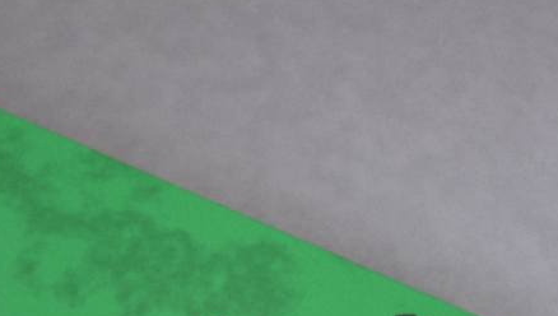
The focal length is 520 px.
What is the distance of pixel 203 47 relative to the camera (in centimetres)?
128.3

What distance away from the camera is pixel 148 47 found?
49.61 inches

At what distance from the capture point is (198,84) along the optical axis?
1.23 m

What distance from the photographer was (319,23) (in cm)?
137.4

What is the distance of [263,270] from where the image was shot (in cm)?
30.5

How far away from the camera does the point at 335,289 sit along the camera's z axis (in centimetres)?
30.5

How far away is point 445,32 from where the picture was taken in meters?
1.42

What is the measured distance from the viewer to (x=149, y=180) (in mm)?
323
